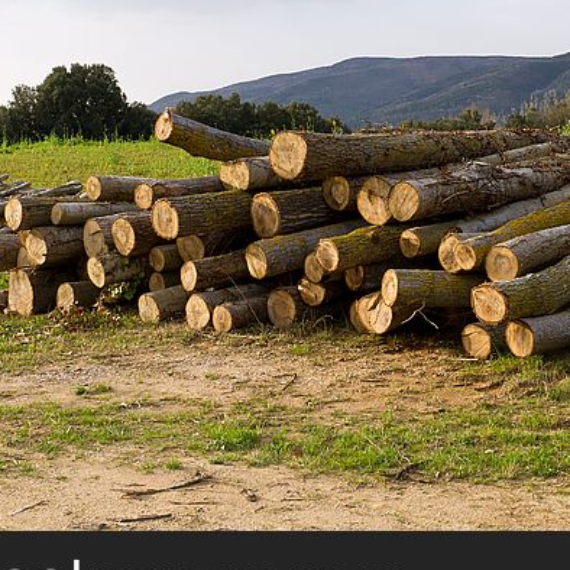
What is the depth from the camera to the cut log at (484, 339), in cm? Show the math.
Edges: (460, 341), (503, 341)
Real span across the view: about 32.0 cm
Apparent span = 503 - 460 = 43 px
Focal length: about 950 px
Depth = focal length * real span / apparent span = 950 * 32.0 / 43 = 707.0 cm
